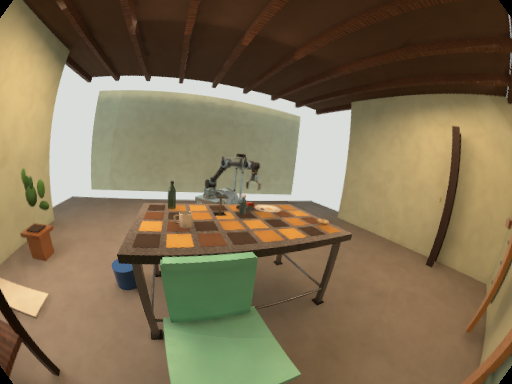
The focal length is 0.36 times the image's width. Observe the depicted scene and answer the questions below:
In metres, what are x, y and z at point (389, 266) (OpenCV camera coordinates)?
(1.992, 1.112, 2.129)

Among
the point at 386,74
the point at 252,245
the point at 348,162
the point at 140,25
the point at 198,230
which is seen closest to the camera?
the point at 252,245

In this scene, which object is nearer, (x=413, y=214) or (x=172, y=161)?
(x=413, y=214)

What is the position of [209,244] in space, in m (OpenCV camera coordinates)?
(-0.255, 0.288, 0.973)

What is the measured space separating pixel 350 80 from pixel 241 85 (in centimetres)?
265.9

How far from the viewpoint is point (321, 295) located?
148.2 cm

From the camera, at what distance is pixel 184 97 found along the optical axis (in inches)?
193.80

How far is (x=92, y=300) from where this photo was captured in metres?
0.970

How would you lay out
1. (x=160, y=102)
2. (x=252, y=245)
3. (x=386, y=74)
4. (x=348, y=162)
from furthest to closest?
(x=160, y=102)
(x=348, y=162)
(x=386, y=74)
(x=252, y=245)

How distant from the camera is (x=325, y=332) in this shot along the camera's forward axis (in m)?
1.131

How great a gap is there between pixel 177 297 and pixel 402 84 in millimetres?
4024

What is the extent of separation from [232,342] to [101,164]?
604.4cm

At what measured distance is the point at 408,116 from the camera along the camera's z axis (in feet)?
8.809

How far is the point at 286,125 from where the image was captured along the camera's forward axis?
21.418 ft

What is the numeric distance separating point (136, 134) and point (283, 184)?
17.669 feet

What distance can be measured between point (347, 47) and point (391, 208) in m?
3.141

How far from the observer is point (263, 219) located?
1.528 m

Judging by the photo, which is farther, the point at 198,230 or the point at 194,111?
the point at 194,111

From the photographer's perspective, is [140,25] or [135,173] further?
[135,173]

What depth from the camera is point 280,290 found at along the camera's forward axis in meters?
1.694

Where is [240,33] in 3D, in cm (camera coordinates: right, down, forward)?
(-22.6, -230.9, 202.2)

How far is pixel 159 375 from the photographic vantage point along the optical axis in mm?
614

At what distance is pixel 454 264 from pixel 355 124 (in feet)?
12.701
